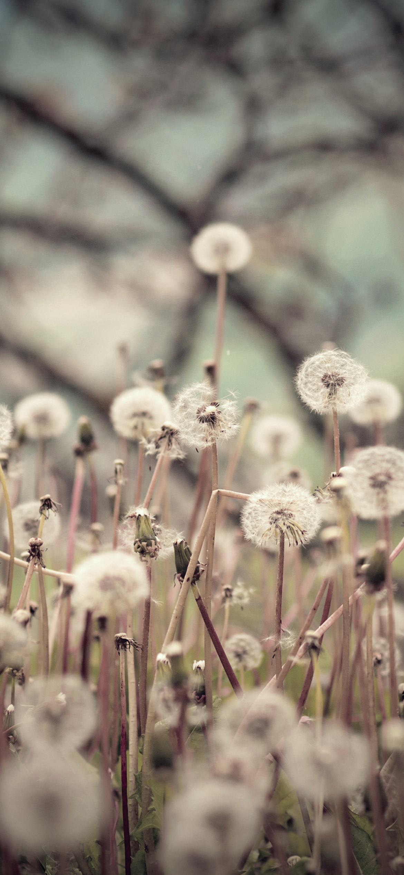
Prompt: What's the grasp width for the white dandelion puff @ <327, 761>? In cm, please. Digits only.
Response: 4.1

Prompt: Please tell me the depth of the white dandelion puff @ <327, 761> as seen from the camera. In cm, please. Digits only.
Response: 29.7

